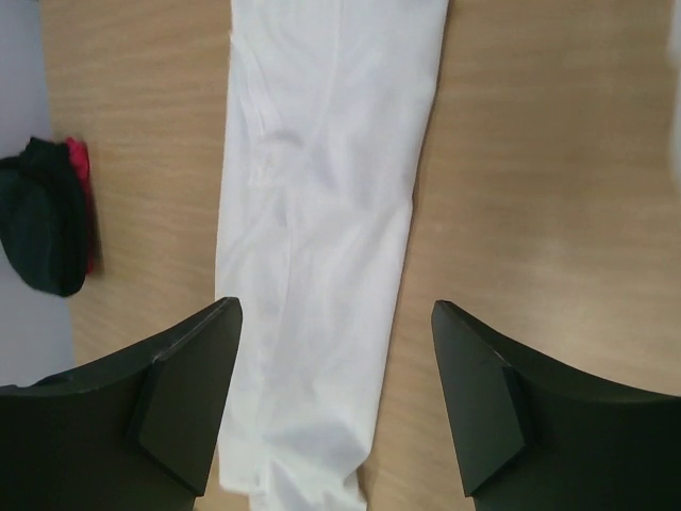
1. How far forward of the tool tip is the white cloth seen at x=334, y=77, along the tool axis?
24.0 centimetres
